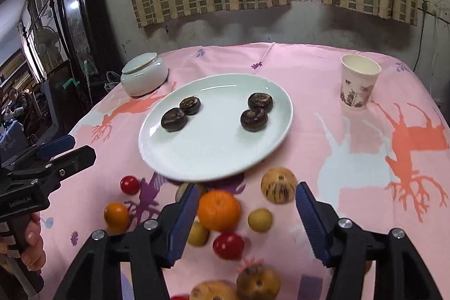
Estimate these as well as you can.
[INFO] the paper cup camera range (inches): 10.6
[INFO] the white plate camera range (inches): 11.2
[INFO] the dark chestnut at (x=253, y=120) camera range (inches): 11.2
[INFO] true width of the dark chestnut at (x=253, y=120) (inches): 1.6
